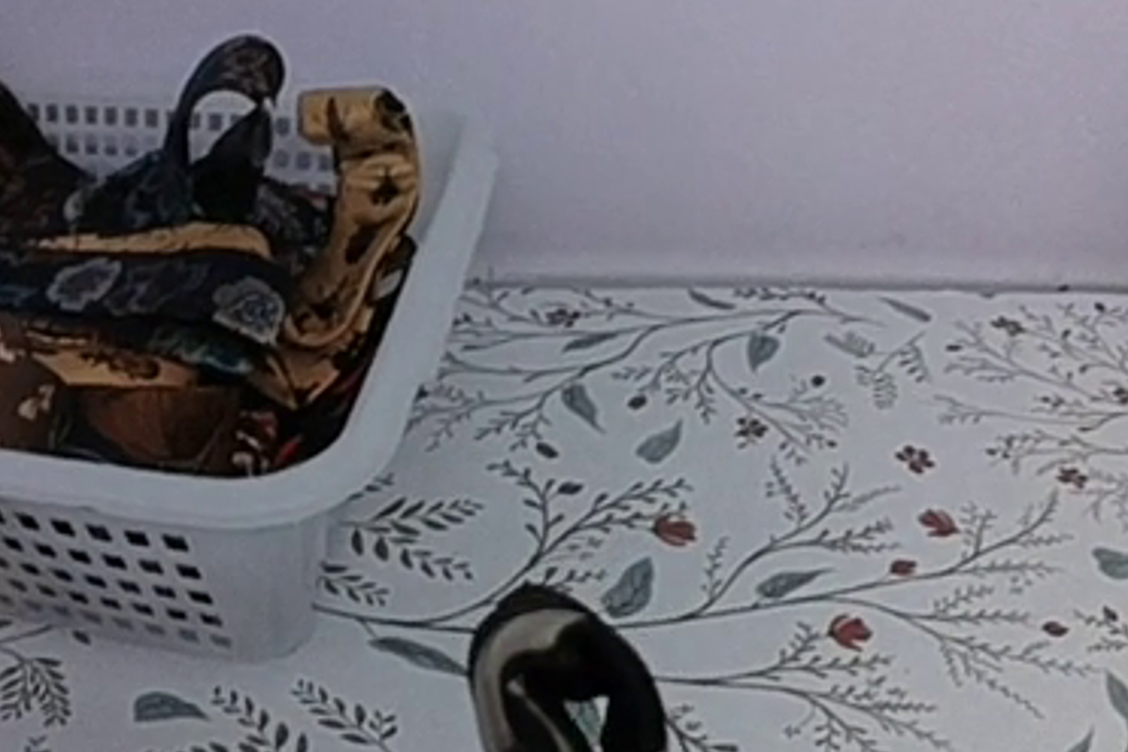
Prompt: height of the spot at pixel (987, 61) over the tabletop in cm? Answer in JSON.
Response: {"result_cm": 12.3}

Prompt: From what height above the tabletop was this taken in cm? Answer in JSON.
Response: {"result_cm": 25.5}

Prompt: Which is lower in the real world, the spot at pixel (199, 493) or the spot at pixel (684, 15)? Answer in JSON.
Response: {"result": "spot at pixel (199, 493)"}

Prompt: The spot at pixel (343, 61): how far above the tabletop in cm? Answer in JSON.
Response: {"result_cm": 10.3}

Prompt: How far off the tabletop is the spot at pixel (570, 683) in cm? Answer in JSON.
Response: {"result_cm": 17.4}

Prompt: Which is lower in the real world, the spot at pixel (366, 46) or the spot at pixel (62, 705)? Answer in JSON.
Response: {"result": "spot at pixel (62, 705)"}

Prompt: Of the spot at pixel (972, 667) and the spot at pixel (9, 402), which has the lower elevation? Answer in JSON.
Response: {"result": "spot at pixel (972, 667)"}

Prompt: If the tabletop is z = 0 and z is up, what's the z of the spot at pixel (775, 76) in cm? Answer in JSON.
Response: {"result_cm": 10.3}

